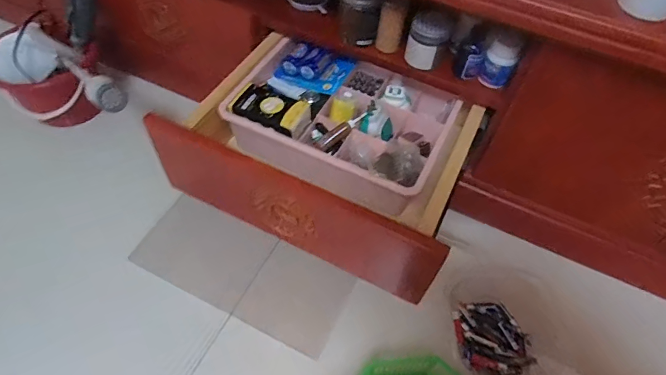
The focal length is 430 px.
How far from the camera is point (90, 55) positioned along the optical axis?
2.598ft

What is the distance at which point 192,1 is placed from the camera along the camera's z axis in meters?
0.737

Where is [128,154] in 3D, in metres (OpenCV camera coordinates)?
(-0.451, -0.072, 0.939)

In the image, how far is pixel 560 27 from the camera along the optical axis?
45.5 centimetres

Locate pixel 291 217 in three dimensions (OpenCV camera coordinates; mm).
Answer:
(-54, 39, 557)

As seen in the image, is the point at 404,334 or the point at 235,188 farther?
the point at 404,334

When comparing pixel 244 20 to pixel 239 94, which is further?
pixel 244 20

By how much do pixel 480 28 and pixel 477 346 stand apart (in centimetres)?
45.8

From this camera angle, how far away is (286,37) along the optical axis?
27.91 inches

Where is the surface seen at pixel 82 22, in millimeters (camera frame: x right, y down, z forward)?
(-468, -308, 793)

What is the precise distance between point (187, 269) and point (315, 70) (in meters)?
0.405

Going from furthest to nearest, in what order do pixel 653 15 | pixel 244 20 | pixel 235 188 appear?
pixel 244 20 → pixel 235 188 → pixel 653 15

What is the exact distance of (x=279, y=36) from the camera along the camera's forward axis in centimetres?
70.6

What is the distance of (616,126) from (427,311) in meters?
0.407

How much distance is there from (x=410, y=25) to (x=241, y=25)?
304 mm

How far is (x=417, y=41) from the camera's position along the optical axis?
594mm

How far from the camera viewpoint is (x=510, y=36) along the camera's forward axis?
0.560 metres

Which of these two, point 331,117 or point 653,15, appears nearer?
point 653,15

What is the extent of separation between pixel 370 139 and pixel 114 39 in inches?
24.81

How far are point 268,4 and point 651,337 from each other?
845mm

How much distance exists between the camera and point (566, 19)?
0.445 metres

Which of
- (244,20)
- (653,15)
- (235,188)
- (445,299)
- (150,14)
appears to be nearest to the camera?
(653,15)

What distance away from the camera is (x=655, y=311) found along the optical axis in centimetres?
70.2
